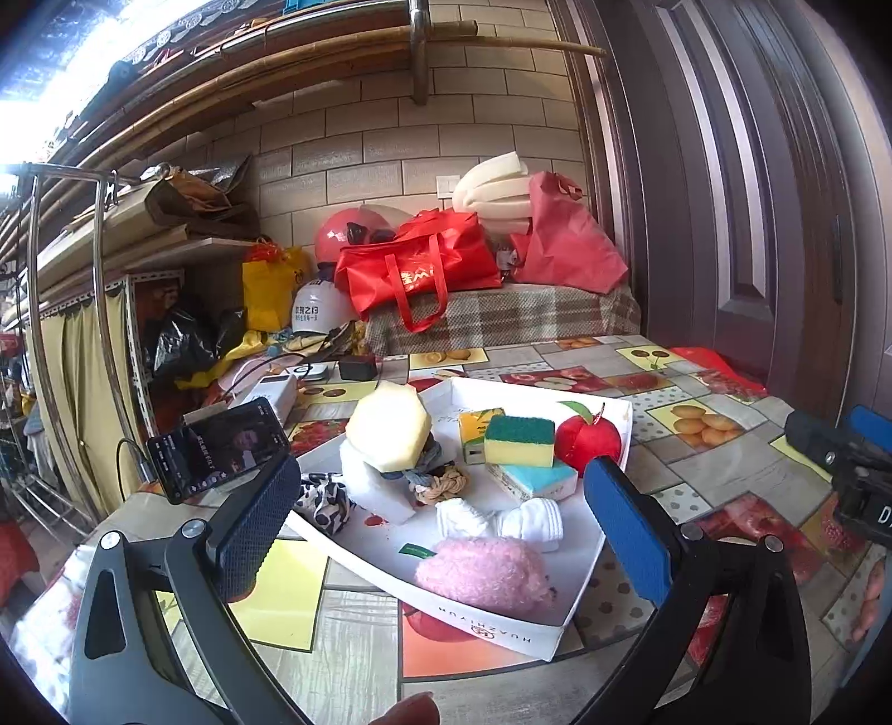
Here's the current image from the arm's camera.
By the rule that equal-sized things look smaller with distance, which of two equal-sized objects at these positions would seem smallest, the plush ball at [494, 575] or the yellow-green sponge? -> the yellow-green sponge
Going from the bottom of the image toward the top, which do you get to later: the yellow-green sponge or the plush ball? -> the yellow-green sponge
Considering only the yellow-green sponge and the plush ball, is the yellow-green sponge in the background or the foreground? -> the background
